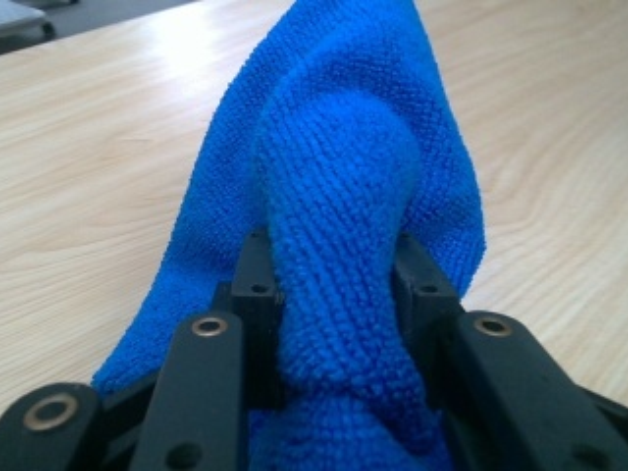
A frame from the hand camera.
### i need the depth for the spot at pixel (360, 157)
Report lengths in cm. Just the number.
9.3

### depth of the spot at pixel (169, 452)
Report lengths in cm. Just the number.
4.7

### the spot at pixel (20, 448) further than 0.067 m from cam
No.

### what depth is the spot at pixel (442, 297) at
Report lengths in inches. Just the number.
3.2

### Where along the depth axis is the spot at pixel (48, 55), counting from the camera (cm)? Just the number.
33.9

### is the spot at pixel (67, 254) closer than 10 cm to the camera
No.

